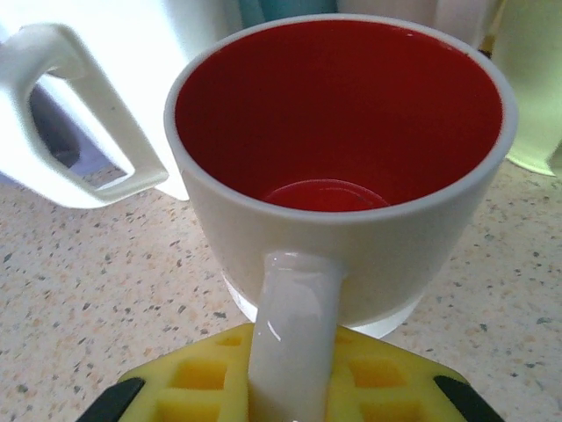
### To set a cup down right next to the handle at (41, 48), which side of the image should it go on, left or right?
Left

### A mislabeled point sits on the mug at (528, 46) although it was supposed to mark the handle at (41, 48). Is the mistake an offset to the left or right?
Right

